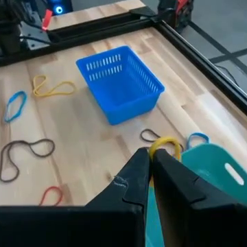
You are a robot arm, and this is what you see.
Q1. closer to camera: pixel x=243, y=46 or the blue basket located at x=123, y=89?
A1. blue basket located at x=123, y=89

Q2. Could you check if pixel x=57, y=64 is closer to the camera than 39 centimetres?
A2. No

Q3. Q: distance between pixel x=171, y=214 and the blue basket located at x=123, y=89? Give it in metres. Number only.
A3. 0.397

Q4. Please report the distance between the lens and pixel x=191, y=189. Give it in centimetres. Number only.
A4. 6.6

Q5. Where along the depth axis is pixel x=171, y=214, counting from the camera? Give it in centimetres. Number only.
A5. 7.5

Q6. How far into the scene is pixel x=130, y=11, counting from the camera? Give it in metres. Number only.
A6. 0.626

